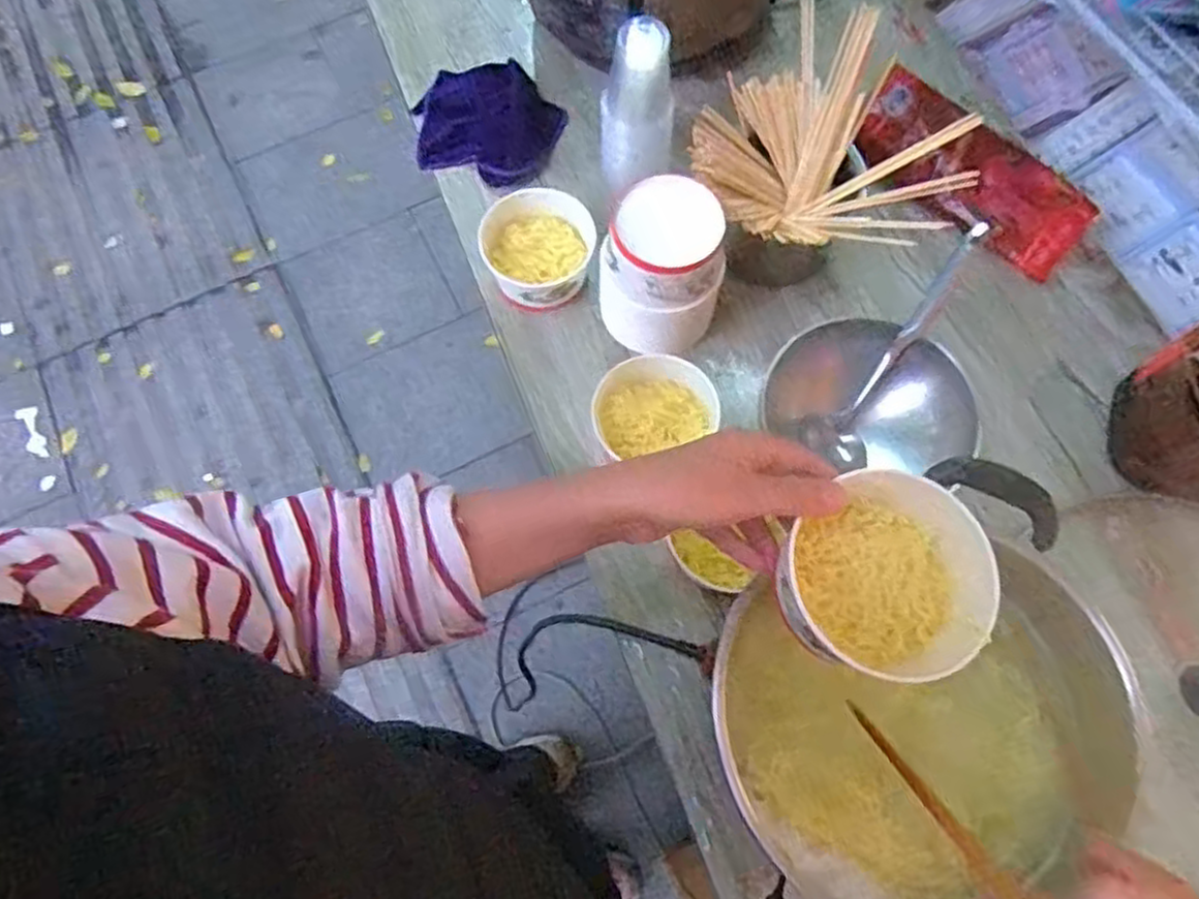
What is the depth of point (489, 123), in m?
0.842
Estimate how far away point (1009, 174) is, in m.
0.776
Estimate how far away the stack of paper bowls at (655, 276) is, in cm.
69.6
